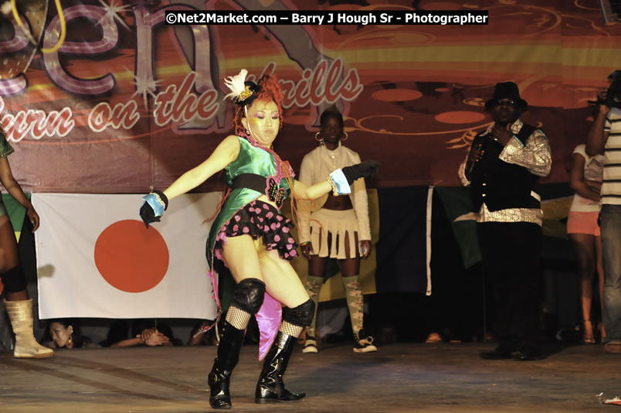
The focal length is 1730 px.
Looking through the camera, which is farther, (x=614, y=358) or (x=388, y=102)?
(x=388, y=102)

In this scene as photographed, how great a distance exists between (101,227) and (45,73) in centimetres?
138

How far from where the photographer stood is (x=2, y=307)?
1409cm

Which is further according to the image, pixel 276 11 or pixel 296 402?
pixel 276 11

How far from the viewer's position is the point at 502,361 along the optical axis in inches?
451

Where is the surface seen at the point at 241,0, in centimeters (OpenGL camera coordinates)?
(-58, 171, -1439)

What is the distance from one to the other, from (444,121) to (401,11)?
992 millimetres

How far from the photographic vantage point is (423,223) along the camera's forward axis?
14.1 metres

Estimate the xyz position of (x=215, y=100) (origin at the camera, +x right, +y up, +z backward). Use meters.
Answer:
(-0.79, 0.88, -14.40)

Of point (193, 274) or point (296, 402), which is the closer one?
point (296, 402)

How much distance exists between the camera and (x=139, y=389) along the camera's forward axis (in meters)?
9.49

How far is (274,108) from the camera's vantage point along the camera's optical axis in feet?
29.8

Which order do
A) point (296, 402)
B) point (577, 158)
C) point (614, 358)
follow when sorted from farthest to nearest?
point (577, 158)
point (614, 358)
point (296, 402)

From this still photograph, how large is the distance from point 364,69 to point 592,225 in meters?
2.32

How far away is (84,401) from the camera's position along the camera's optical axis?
866 cm

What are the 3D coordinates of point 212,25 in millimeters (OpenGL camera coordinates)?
(-810, 1495, -14344)

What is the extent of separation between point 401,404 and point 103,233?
242 inches

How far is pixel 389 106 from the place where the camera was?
47.3ft

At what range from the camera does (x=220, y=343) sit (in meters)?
8.37

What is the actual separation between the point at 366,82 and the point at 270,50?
841 mm

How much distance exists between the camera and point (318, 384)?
31.8ft

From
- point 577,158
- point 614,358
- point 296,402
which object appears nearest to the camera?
point 296,402

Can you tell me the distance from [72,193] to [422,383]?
5214mm
